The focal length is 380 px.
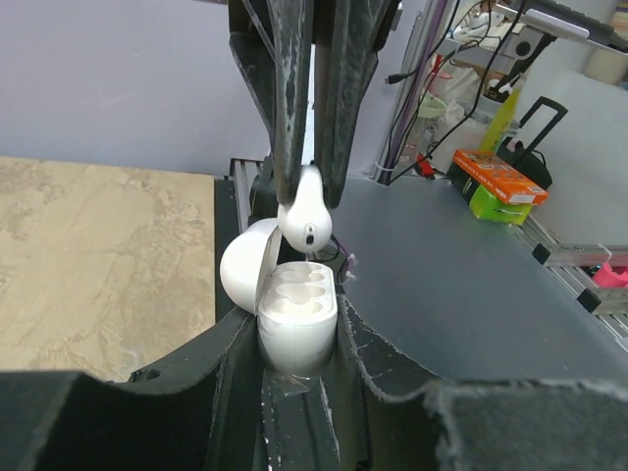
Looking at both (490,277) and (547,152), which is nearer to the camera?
(490,277)

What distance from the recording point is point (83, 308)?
39.7 centimetres

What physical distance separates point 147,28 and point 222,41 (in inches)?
4.25

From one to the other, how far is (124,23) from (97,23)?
36 millimetres

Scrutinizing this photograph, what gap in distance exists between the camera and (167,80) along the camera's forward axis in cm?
61.2

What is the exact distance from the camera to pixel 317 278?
5.14 inches

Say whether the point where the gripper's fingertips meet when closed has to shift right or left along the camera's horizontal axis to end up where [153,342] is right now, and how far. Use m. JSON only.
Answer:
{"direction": "left", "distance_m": 0.160}

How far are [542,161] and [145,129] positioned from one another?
233.9 centimetres

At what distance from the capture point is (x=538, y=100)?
190.6 centimetres

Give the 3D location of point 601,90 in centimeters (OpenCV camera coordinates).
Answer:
(153.1, -80.3, 205.5)

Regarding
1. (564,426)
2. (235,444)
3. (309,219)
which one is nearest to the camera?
(564,426)

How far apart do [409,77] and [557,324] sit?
463mm

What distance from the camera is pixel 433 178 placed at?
33.87 inches

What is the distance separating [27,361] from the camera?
34.0 centimetres

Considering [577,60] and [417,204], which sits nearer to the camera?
[417,204]

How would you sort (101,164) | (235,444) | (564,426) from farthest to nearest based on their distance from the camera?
(101,164) > (235,444) > (564,426)

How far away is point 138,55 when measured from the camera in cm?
58.1

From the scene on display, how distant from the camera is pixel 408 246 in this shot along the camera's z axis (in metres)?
0.615

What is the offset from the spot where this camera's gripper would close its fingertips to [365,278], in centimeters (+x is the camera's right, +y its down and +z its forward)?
(7.1, 3.0, 38.0)

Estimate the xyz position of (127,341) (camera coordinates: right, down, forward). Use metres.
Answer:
(-0.192, 0.103, 0.377)

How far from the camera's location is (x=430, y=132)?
31.53 inches

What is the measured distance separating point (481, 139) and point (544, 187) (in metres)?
1.797

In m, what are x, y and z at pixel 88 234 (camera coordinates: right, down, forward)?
(-0.298, -0.006, 0.488)

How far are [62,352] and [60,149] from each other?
433 mm

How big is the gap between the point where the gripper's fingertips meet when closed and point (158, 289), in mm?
345

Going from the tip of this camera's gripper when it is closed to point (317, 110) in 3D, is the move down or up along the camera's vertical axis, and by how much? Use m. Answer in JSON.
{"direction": "up", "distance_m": 0.059}

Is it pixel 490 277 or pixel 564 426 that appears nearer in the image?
pixel 564 426
